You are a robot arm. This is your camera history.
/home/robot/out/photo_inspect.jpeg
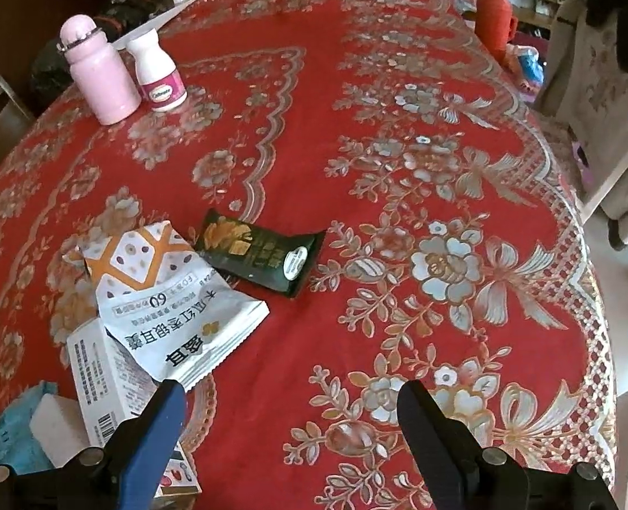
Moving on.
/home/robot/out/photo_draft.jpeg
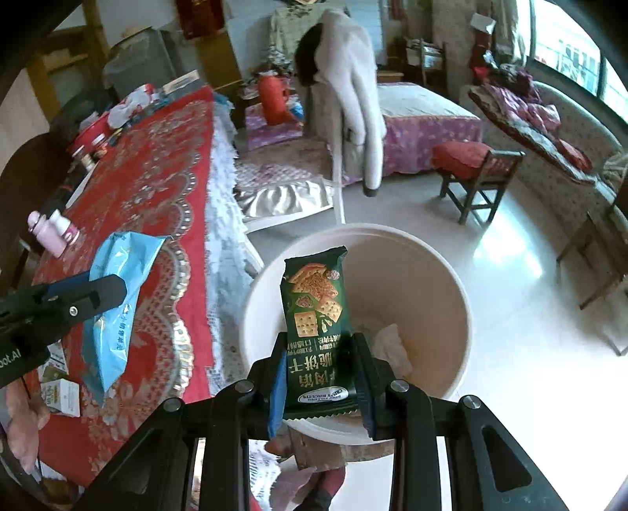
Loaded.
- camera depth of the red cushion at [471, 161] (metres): 0.89
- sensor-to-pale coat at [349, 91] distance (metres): 0.44
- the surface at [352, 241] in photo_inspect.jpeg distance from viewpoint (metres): 0.23
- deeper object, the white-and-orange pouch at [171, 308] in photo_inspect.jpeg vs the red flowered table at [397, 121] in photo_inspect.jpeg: red flowered table
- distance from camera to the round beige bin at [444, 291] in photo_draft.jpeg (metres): 0.27
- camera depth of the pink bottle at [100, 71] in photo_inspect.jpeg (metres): 0.33
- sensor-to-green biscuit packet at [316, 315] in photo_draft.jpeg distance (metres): 0.11
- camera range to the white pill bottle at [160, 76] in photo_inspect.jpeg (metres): 0.34
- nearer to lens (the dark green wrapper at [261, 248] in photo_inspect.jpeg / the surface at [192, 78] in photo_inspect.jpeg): dark green wrapper at [261, 248] in photo_inspect.jpeg
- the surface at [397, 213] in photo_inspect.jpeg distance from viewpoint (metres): 0.24
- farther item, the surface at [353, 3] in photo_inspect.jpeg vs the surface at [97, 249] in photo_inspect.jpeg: surface at [353, 3] in photo_inspect.jpeg
